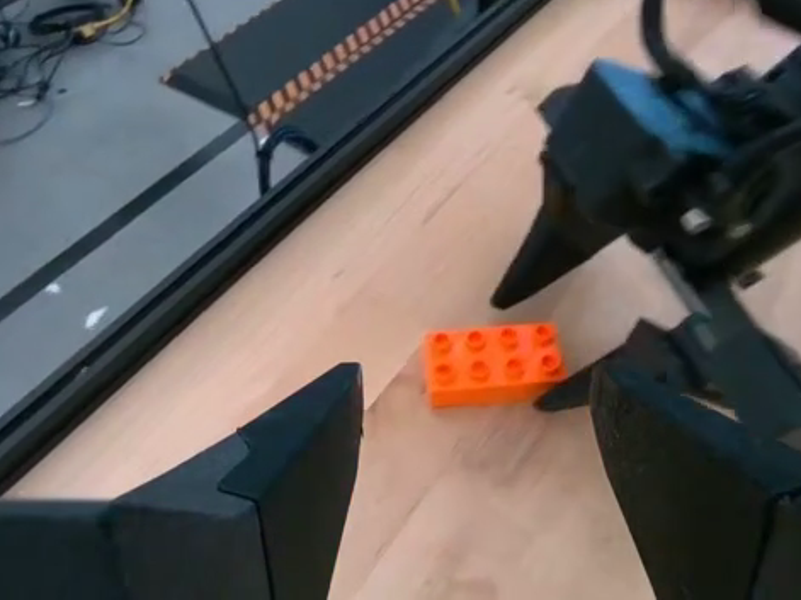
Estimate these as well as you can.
- What size is the orange block along its longest edge? A rough figure will do.
- around 0.06 m
- With the gripper opened to 0.02 m, will the orange block fit between the fingers? Write 1 for yes and 0 for no.
- 0
